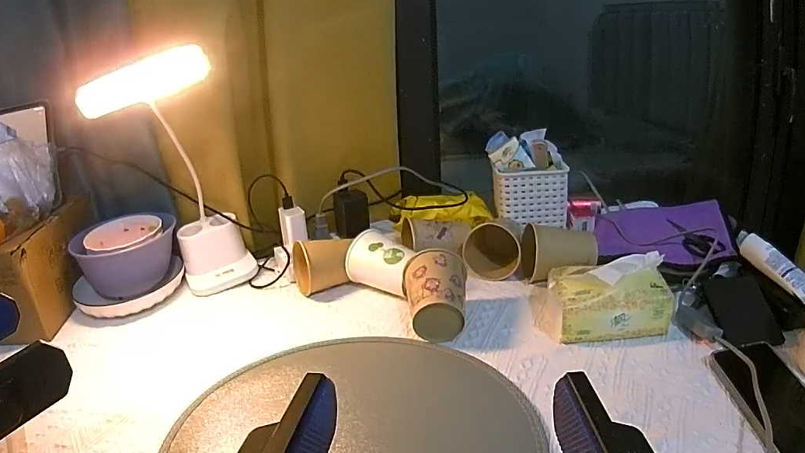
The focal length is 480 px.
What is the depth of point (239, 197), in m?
0.625
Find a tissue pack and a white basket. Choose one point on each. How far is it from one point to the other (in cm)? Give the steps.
Tissue pack: at (587, 306), depth ≈ 44.5 cm
White basket: at (530, 198), depth ≈ 64.0 cm
Gap in the image plane ≈ 12.8 cm
Depth gap = 64.0 − 44.5 = 19.5 cm
Straight-line distance = √(gap in the image plane² + depth gap²) = √(12.8² + 19.5²) = 23.3 cm
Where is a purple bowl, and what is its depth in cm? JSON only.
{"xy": [129, 271], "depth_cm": 51.3}
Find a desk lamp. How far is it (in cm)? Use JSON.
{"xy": [219, 261], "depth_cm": 61.4}
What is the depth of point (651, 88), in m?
0.887
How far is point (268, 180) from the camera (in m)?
0.643
